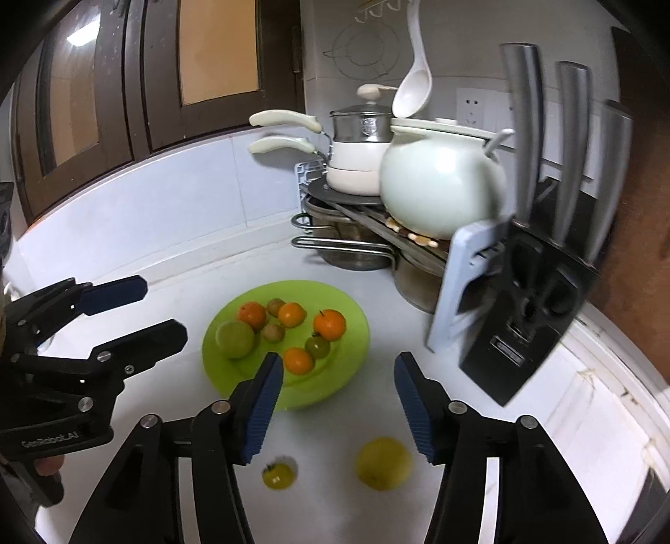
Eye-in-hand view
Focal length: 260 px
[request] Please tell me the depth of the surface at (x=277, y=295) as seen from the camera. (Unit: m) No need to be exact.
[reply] It's 0.39 m away.
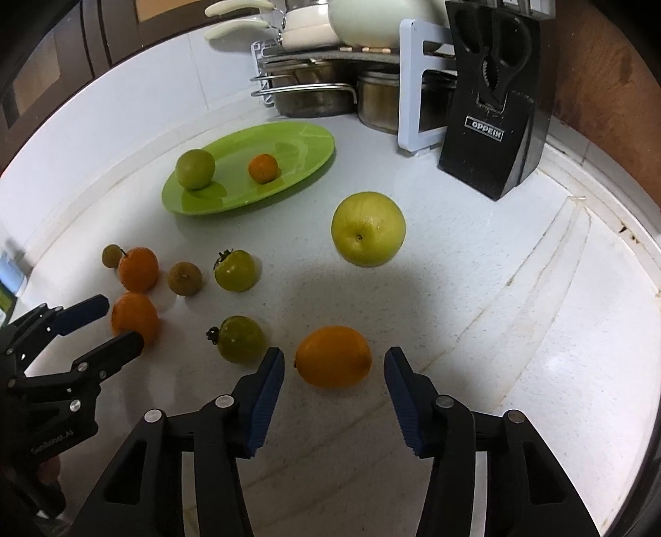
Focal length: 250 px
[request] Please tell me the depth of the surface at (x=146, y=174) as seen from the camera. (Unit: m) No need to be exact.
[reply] It's 0.35 m away.
